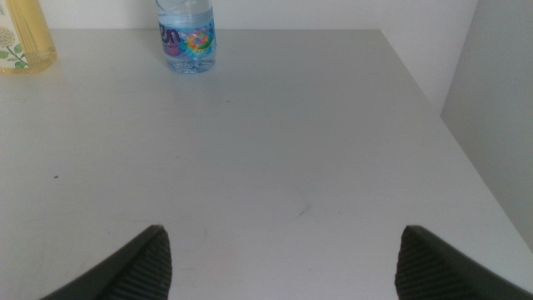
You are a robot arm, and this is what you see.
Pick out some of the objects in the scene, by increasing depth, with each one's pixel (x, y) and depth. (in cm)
1. clear plastic water bottle: [186, 27], 44.0 cm
2. yellow liquid bottle: [27, 46], 45.1 cm

